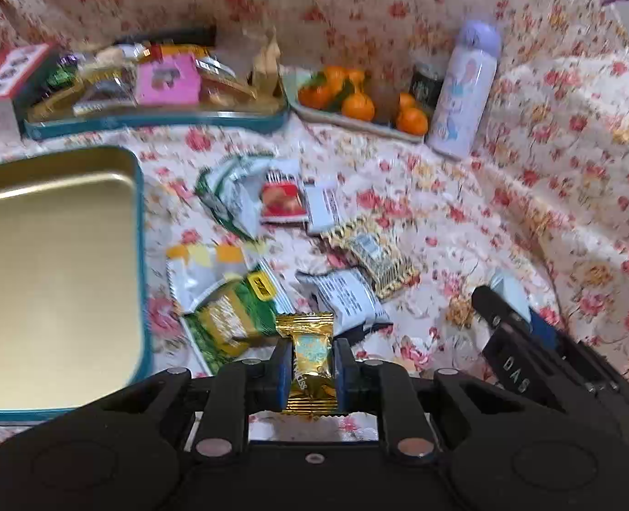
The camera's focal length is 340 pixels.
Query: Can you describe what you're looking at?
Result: I see a gripper holding a small shiny wrapped item above a floral cloth, with snack packets scattered around, trays, some orange fruit and a bottle.
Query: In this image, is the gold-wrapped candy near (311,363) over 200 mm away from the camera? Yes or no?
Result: No
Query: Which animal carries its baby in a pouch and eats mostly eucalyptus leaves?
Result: The koala
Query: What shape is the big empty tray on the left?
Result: It is a rectangle with rounded corners.
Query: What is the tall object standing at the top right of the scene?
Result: A lilac bottle
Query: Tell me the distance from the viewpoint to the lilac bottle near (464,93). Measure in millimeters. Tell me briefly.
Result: Depth: 369 mm.
